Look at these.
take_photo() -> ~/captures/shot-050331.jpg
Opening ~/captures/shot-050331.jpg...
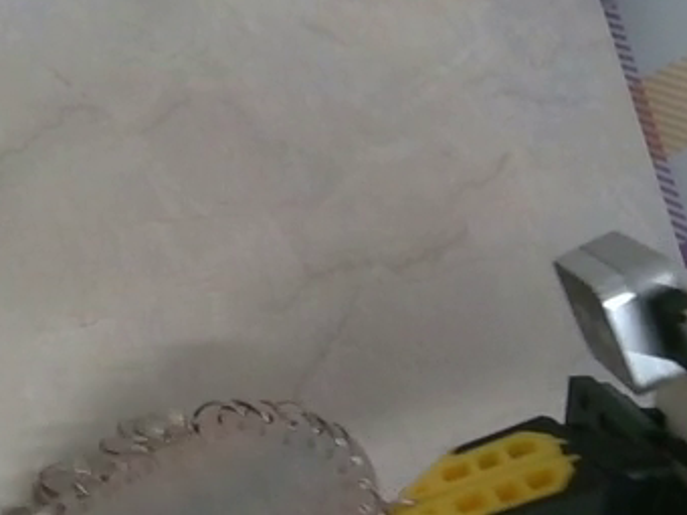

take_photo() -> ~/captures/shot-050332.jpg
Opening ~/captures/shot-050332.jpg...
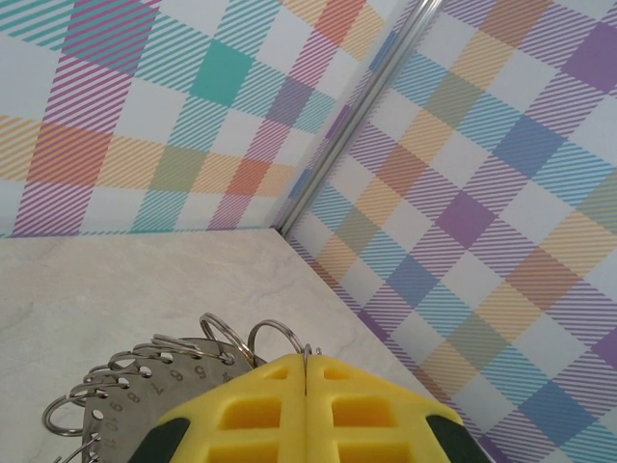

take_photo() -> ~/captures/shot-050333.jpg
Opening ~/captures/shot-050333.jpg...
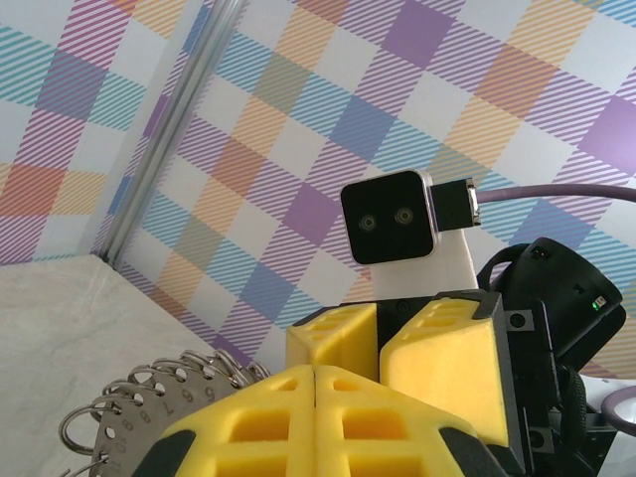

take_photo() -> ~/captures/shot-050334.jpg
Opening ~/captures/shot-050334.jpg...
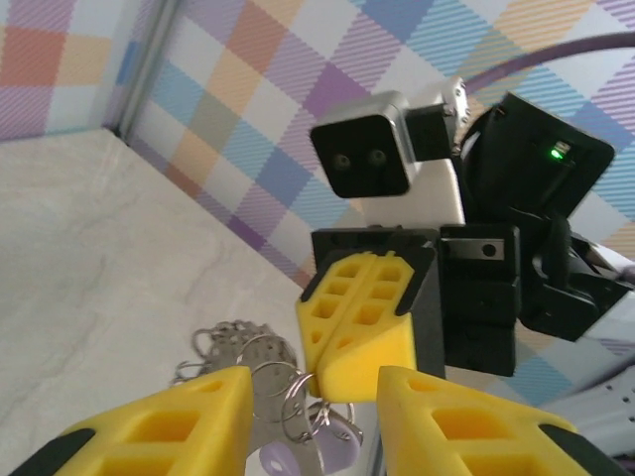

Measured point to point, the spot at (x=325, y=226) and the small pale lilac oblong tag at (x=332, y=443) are 62.2 cm apart.
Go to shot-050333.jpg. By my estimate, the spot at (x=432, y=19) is 63.3 cm from the camera.
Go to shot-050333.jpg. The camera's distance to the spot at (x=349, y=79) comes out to 68.2 cm.
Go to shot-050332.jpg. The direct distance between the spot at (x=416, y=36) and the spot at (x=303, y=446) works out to 90.1 cm.
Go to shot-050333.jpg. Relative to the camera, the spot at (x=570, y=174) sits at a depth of 59.6 cm.
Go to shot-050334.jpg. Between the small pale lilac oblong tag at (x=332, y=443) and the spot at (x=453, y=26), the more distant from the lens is the spot at (x=453, y=26).
